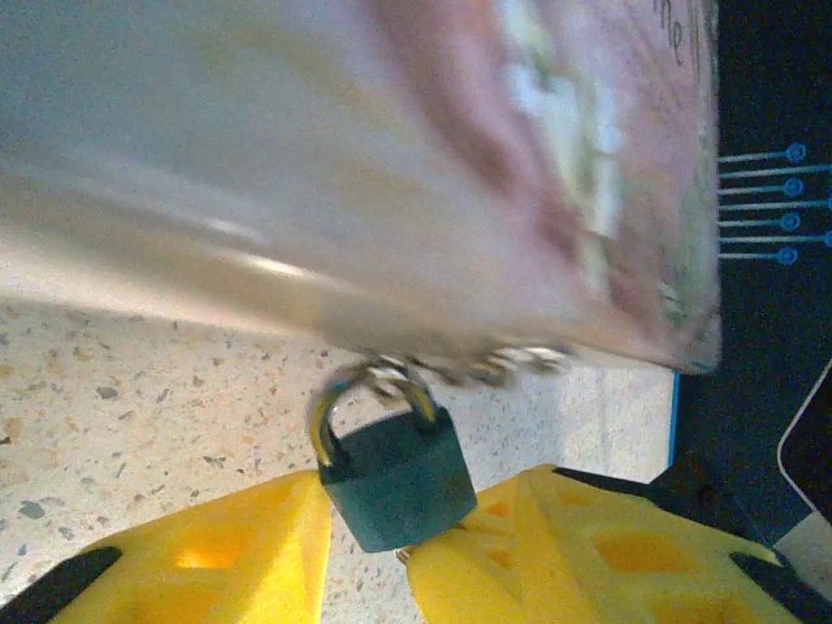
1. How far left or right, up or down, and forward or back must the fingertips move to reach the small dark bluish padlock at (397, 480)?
0.005 metres to the left, 0.005 metres up and 0.001 metres back
